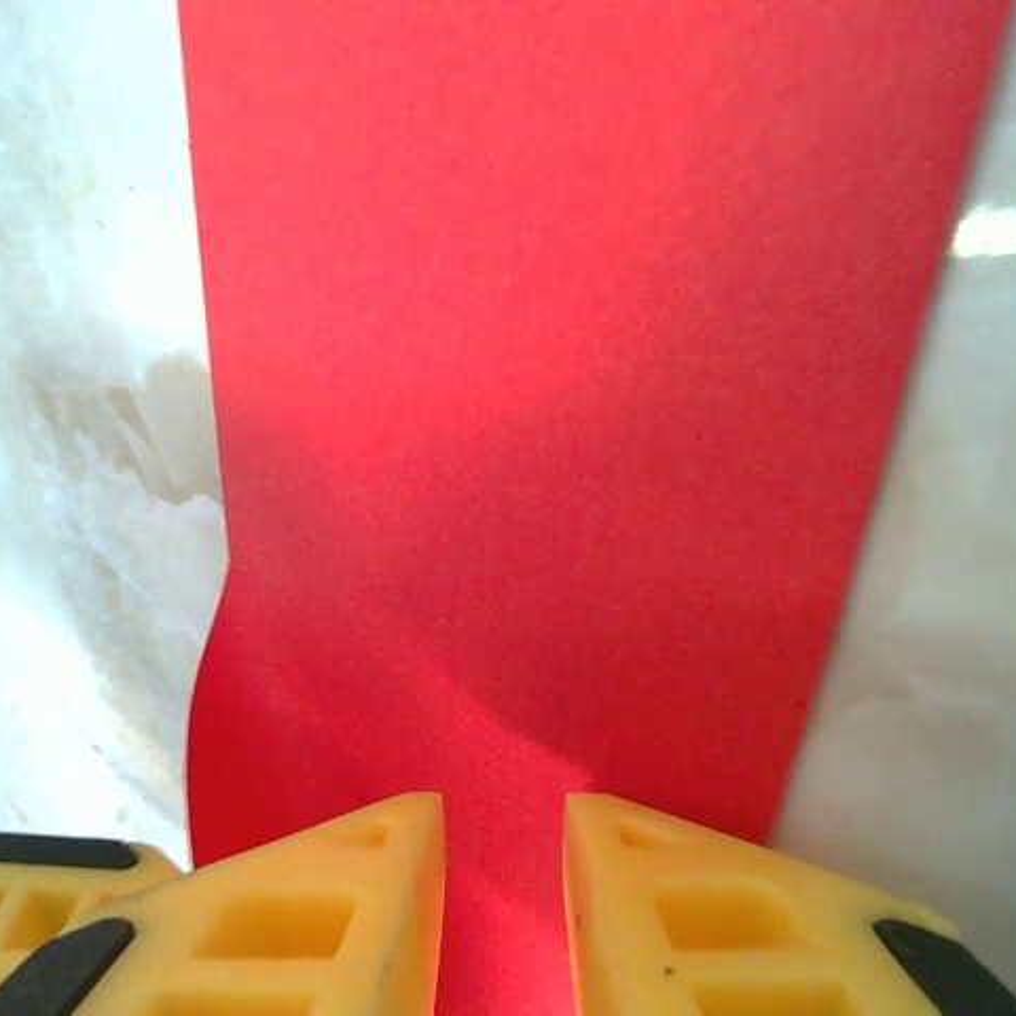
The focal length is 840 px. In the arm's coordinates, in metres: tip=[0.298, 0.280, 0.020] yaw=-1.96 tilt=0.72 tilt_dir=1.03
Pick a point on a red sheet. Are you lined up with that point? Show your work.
Red sheet: pixel (570, 276)
Going straight down, the gripper lands at: (565, 784)
Error right in the picture ≈ 0.000 m
Error up in the picture ≈ 0.060 m
Picture right, in the arm's axes = (cos(yaw), sin(yaw)) = (cos(-1.96), sin(-1.96)) = (-0.379, -0.925)
Picture up, in the arm's axes = (-sin(yaw), cos(yaw)) = (0.925, -0.379)
Move = error right × picture right + error up × picture up = 0.000 × (-0.379, -0.925) + 0.060 × (0.925, -0.379) = (0.056, -0.023) m
Target = tip + move = (0.298, 0.280) + (0.056, -0.023) = (0.354, 0.257) m
Length of the move = √(0.056² + (-0.023)²) = 0.061 m
Lined up (within 0.02 m)? 0.061 ≥ 0.02, so no
